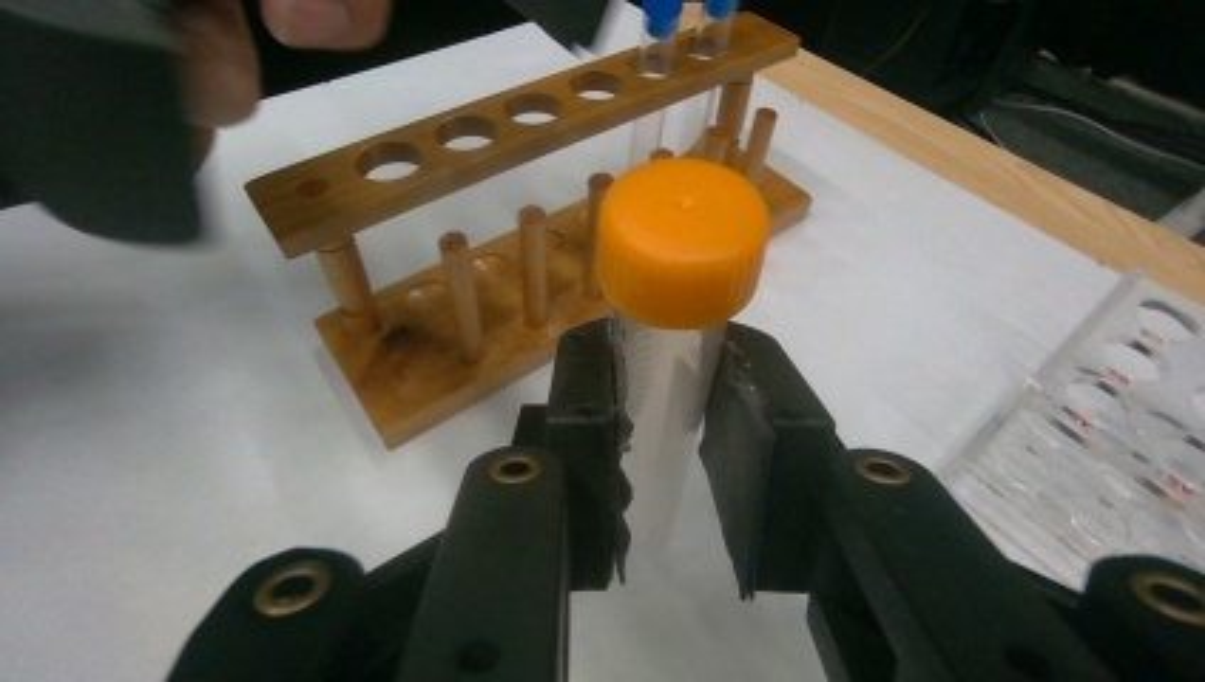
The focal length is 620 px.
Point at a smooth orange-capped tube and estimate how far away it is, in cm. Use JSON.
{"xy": [683, 214], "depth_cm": 6.0}
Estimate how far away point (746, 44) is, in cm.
27.7
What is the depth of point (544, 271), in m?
0.233
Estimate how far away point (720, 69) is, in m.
0.264
